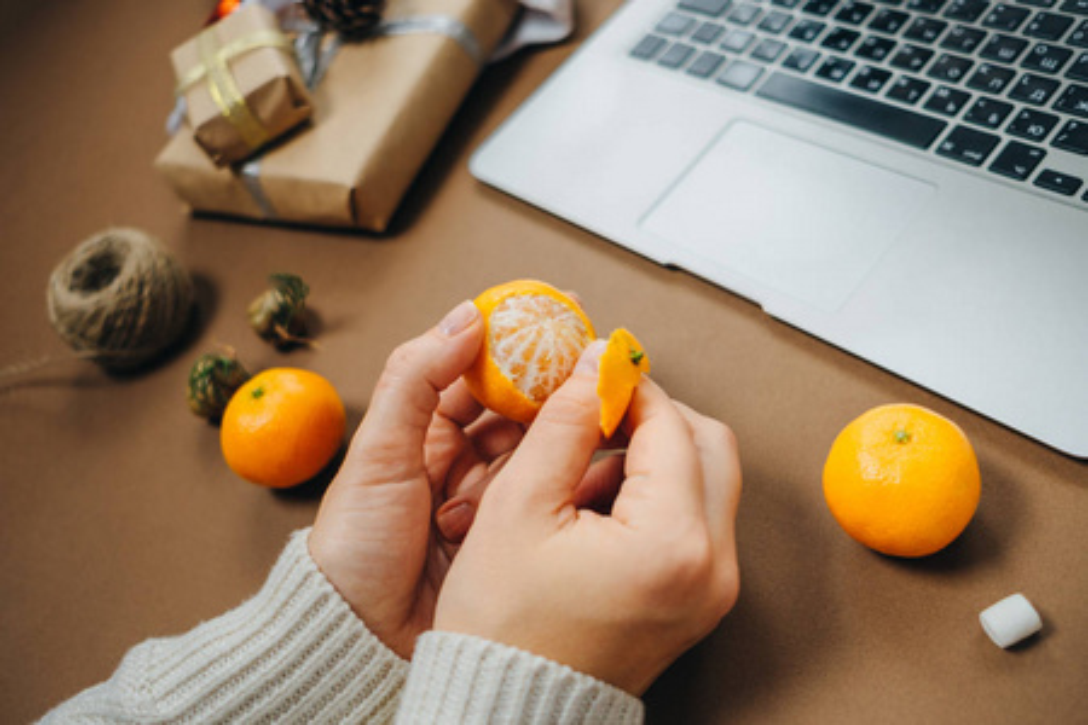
the laptop key at (852, 109) range from camera: 469 millimetres.
greater camera distance (the point at (267, 119), the point at (168, 610)): The point at (267, 119).
the point at (78, 216) or the jute twine at (119, 298) in front: The jute twine at (119, 298).
dist the jute twine at (119, 298) to the laptop key at (852, 109): 364 millimetres.
